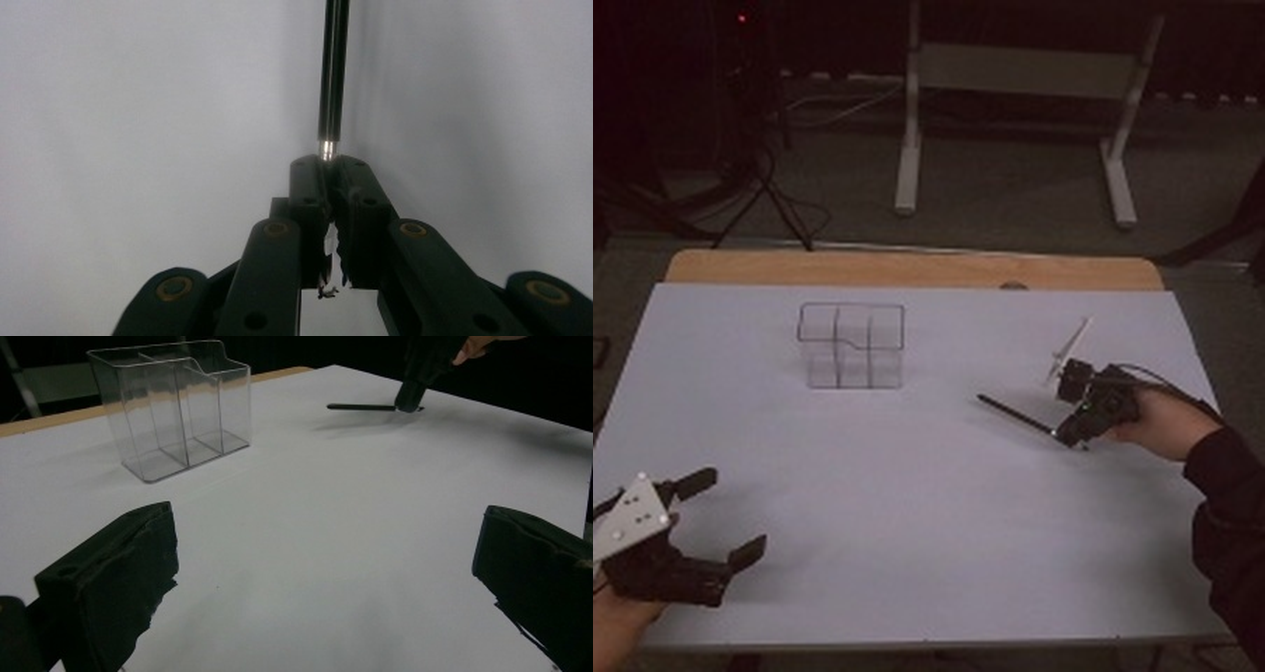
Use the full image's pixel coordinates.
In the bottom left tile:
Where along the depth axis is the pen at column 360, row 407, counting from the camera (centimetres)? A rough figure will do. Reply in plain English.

Looking through the camera, the pen at column 360, row 407 is about 44 cm away.

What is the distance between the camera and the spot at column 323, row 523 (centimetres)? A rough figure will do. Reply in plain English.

From where the picture was taken, the spot at column 323, row 523 is about 25 cm away.

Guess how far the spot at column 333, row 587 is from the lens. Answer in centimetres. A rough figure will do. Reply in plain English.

Measured from the camera, the spot at column 333, row 587 is 20 cm away.

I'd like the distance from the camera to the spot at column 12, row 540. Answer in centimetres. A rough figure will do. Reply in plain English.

Measured from the camera, the spot at column 12, row 540 is 21 cm away.

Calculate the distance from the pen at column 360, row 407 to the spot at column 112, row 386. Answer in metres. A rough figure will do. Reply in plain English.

The Euclidean distance from the pen at column 360, row 407 to the spot at column 112, row 386 measures 0.31 m.

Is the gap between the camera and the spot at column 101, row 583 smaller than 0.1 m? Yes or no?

yes

